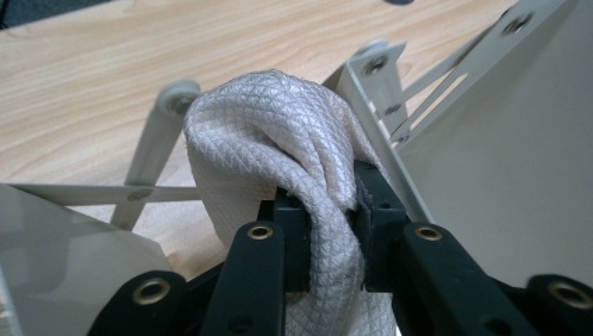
So how far away from us is the spot at column 65, row 73 in this picture in cm? 24.8
So how far away from us is the spot at column 294, row 60 in this picture in cm? 27.6
So how far away from us is the spot at column 386, row 154 in this picture in cm? 11.4
So how far away from us is the spot at column 134, row 143 in this picture in cm? 23.5
So how far away from us is the spot at column 362, row 289 in this picture in cm? 8.4
So how far away from us is the spot at column 27, row 70 in this picture in cm? 24.5
Taking depth into account, what's the distance between the spot at column 179, row 73 and the spot at column 362, row 289 in cm? 24.0
